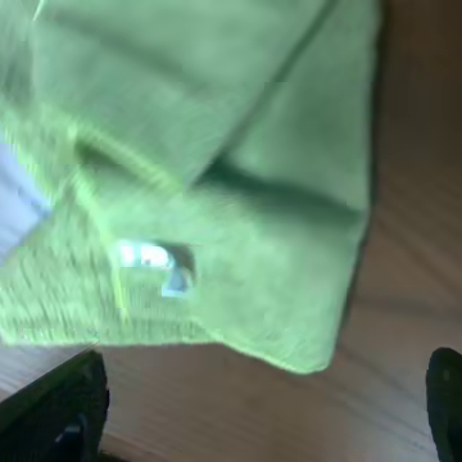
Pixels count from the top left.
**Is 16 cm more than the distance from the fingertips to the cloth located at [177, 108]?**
yes

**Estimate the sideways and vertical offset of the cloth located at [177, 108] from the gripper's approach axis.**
left 3.7 cm and up 4.4 cm

